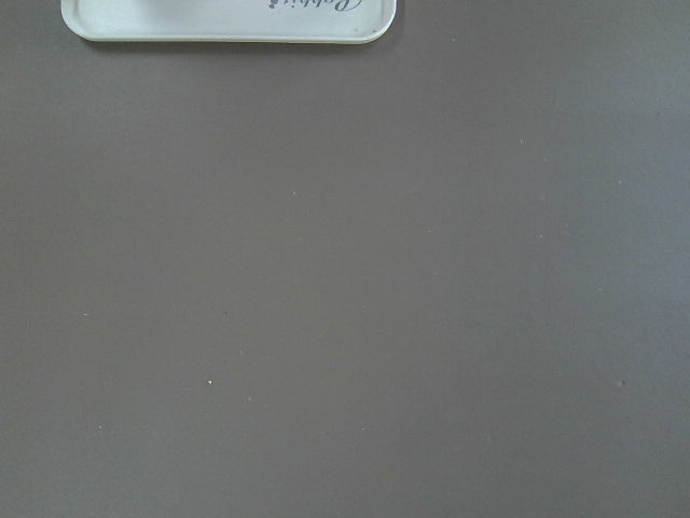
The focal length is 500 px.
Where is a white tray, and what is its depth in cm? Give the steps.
Pixel: (101, 21)
Edges: (66, 21), (391, 21)
Span in pixels = 391 - 66 = 325 px
Physical span: about 29.7 cm
Distance from the camera = focal length * physical span / span in pixels = 500 * 29.7 / 325 = 45.7 cm
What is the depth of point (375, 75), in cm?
45.8
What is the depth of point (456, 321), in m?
0.438
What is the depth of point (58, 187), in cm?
45.0
